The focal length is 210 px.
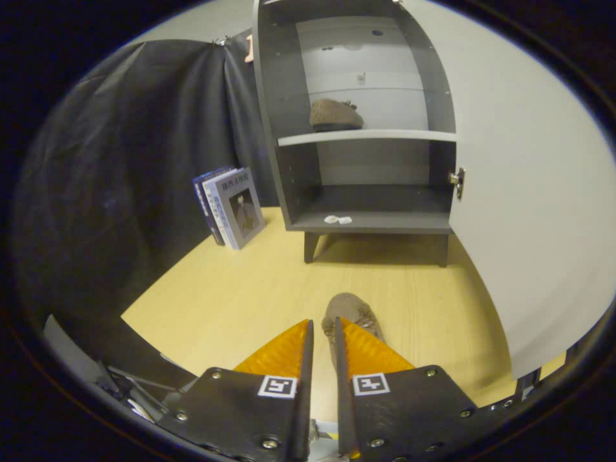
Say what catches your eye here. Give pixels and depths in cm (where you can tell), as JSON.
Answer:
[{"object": "shoe cabinet", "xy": [359, 128]}, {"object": "black cloth wall", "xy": [121, 160]}, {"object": "small metal knob", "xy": [457, 179], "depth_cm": 27.3}, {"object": "wooden table", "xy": [230, 289], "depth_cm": 45.1}]

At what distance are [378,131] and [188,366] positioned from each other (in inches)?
23.07

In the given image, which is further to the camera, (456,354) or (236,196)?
(236,196)

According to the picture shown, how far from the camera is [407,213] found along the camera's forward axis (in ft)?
1.337

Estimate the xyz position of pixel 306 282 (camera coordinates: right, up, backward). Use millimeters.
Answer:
(-5, -127, -439)

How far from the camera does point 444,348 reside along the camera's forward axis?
8.95 inches

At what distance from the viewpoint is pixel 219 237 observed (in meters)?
0.640

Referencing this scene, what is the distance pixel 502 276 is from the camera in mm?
155

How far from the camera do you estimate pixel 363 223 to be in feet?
1.298

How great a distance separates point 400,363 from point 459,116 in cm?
38.7

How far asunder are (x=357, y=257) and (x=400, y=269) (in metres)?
0.110

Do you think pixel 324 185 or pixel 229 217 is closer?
pixel 229 217

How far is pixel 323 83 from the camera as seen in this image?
1.568 ft

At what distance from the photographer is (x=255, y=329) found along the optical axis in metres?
0.336

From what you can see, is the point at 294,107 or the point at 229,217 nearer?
the point at 294,107

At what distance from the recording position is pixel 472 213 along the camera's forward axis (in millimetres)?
240

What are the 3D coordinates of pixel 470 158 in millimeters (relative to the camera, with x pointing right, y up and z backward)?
(239, 130, -227)

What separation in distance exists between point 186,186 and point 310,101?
591 mm
